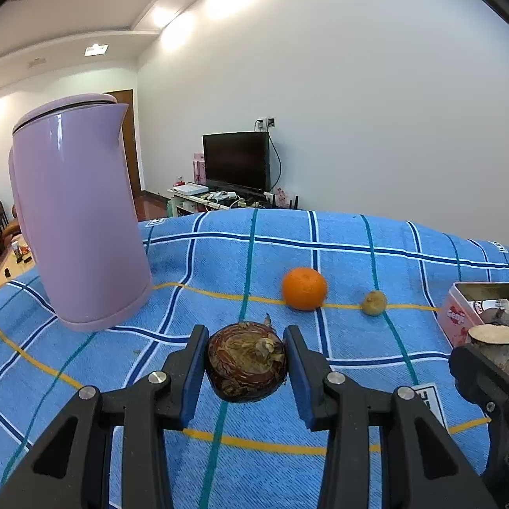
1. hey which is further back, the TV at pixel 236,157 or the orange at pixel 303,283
TV
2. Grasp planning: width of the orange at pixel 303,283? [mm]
46
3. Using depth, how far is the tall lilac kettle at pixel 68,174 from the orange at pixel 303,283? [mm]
239
